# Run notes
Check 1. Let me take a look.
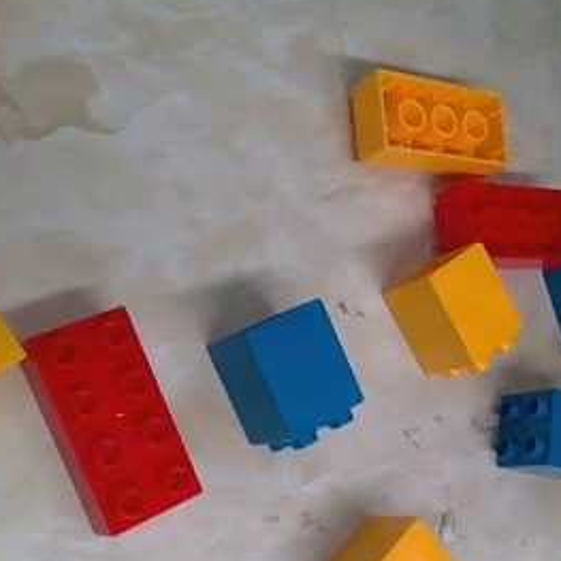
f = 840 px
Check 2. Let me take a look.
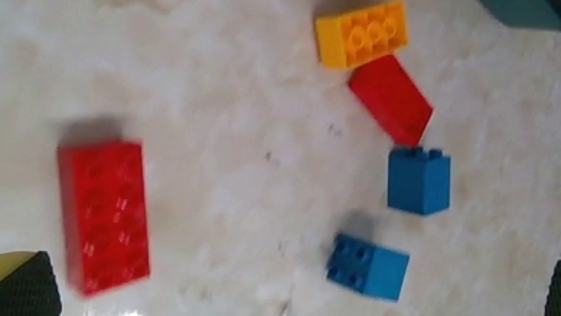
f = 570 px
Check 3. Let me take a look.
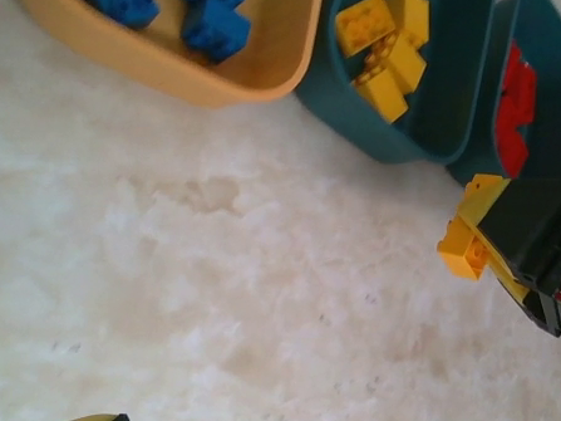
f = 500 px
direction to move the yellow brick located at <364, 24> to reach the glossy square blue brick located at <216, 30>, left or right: left
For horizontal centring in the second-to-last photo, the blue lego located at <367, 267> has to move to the left.
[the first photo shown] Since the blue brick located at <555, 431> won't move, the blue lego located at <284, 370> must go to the right in the image to meet it.
